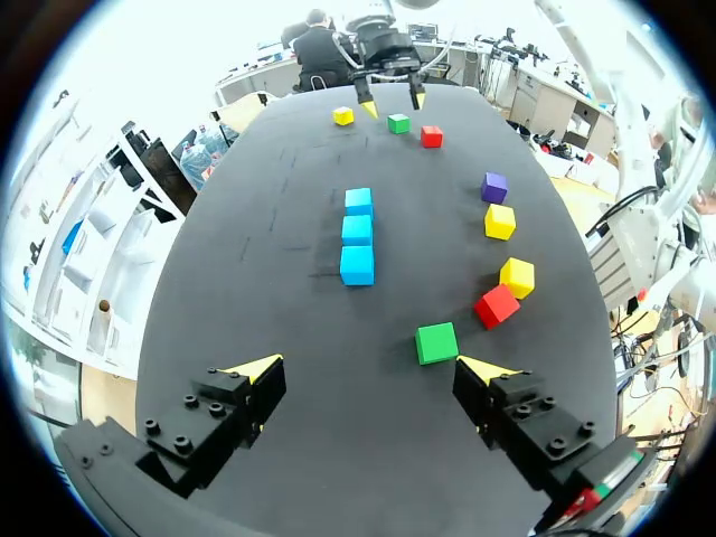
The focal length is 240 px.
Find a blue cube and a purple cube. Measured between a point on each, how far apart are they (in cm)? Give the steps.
Blue cube: at (356, 257), depth ≈ 23.0 cm
Purple cube: at (496, 184), depth ≈ 26.5 cm
Difference across the image ≈ 21.0 cm
Depth difference = 26.5 - 23.0 = 3.5 cm
Total distance = √(difference across the image² + depth difference²) = √(21.0² + 3.5²) = 21.3 cm
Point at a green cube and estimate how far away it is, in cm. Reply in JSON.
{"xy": [436, 340], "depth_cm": 18.6}
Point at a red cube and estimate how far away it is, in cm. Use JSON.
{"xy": [498, 304], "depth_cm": 19.3}
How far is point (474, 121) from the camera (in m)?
0.411
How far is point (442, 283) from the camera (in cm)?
24.0
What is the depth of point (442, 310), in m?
0.227
